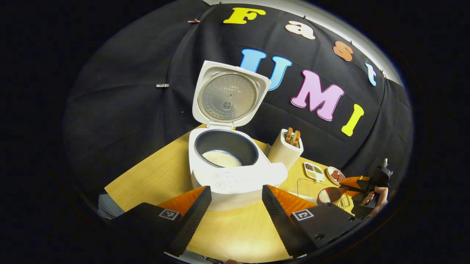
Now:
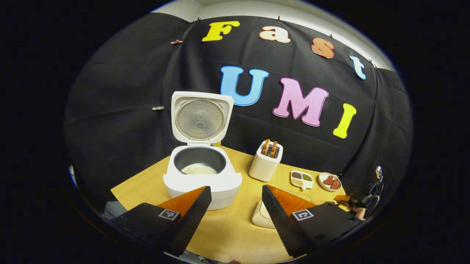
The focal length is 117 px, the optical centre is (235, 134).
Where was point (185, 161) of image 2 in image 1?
[206, 146]
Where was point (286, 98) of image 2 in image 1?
[306, 90]
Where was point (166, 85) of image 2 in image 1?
[175, 62]
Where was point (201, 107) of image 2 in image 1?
[235, 83]
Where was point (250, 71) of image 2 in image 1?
[273, 57]
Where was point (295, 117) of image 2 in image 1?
[311, 109]
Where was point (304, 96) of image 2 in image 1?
[322, 91]
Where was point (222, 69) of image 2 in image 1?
[244, 51]
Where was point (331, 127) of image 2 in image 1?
[341, 124]
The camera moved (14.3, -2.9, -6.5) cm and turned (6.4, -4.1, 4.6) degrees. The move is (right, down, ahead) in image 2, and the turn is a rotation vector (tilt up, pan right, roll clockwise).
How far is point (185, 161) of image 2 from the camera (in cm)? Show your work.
In image 1: (206, 146)
Lens distortion: too large to triangulate
Estimated depth ~ 47.6 cm
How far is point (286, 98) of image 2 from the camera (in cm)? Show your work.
In image 1: (306, 90)
Lens distortion: too large to triangulate
Estimated depth ~ 66.4 cm
